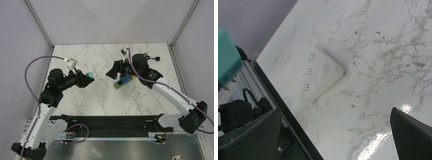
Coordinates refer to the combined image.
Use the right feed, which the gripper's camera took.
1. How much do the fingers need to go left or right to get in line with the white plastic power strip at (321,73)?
3.6 centimeters left, approximately.
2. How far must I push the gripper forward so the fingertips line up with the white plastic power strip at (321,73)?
Roughly 24.7 centimeters.
